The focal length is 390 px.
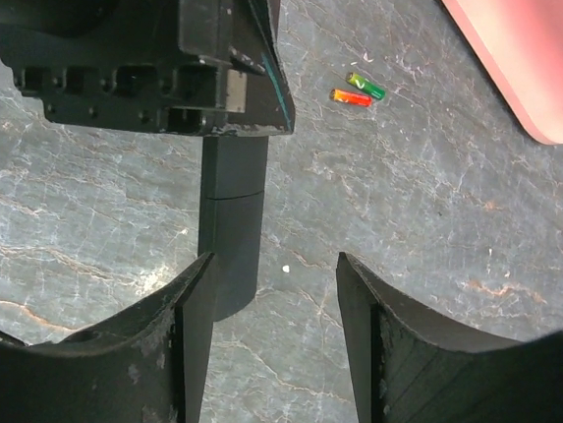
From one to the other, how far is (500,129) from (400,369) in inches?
19.76

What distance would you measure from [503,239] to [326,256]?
271 mm

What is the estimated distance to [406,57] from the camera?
411 mm

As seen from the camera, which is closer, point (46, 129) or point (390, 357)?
point (390, 357)

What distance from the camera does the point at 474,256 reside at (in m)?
0.464

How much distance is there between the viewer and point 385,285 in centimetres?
11.0

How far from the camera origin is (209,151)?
0.495 ft

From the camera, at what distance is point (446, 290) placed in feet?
1.452

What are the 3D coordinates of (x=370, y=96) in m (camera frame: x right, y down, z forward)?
(0.090, -0.116, 0.388)

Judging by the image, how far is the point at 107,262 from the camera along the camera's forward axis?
0.282 meters

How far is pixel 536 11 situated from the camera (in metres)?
0.469

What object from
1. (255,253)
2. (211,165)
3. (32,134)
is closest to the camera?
(211,165)

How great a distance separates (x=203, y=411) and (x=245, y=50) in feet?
0.955

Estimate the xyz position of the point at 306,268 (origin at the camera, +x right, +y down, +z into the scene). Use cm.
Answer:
(2.3, 5.3, 35.8)

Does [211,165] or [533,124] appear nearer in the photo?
[211,165]

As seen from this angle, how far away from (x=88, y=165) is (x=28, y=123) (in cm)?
4.6

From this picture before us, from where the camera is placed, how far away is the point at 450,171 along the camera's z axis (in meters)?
0.443

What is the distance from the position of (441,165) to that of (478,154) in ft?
0.213

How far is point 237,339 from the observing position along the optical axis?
32.8 cm

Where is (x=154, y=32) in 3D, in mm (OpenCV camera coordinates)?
(-27, -39, 83)

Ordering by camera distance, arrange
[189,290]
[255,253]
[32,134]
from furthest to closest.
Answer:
1. [32,134]
2. [255,253]
3. [189,290]

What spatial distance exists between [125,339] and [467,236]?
460 mm
